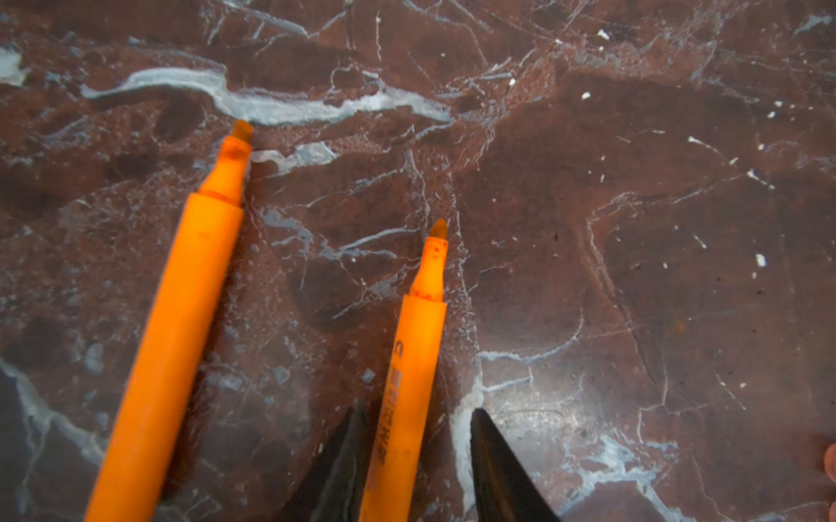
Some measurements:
In the gripper frame, the vertical correction needed to align with the orange pen at (132, 473) is 0.002 m down.
Relative to the end effector, the orange pen at (132, 473) falls on the left.
